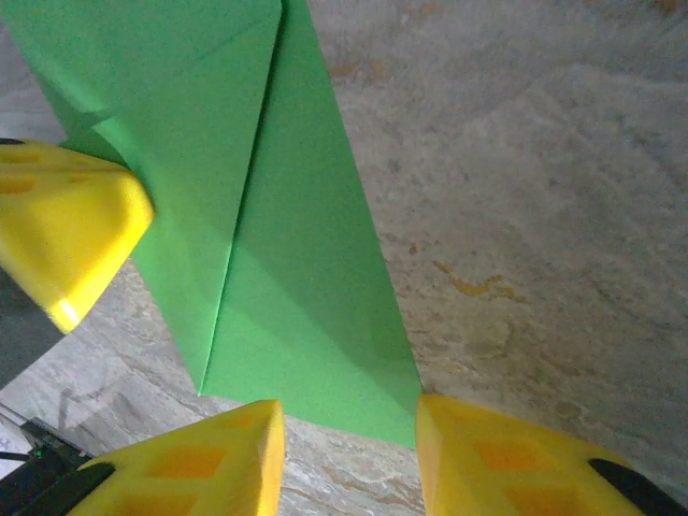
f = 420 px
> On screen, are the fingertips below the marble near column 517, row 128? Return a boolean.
True
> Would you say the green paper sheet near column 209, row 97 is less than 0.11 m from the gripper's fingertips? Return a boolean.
True
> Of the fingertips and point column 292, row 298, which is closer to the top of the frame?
Point column 292, row 298
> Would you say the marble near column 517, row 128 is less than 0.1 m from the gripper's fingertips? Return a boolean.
True
